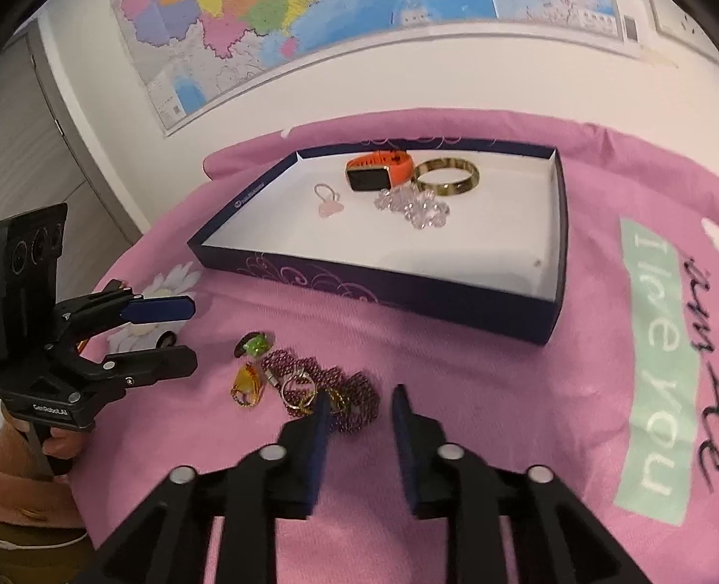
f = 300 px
Q1. What depth would a depth sensor at the camera report for the yellow charm seen at (246, 387)?
A1. The yellow charm seen at (246, 387) sits about 147 millimetres away.

Q2. How far does the pink charm seen at (328, 206) lie from the point of view of this shot?
A2. Roughly 264 millimetres from the viewpoint.

Q3. Please determine how far apart the dark blue tray seen at (407, 288) and the spot at pixel (394, 265) are.
A3. About 47 millimetres apart.

Q4. Depth to the dark blue tray seen at (407, 288), please.
A4. The depth is 145 millimetres.

Q5. If you measured straight from the pink charm seen at (328, 206) to the yellow charm seen at (246, 387) with a ruler, what would you get?
A5. Straight line: 177 millimetres.

Q6. how far between the spot at pixel (457, 109) and the orange watch seen at (380, 173)
A6. 149 millimetres

Q7. Let me know the depth of the spot at pixel (460, 153).
A7. The camera is 250 millimetres from the spot at pixel (460, 153).

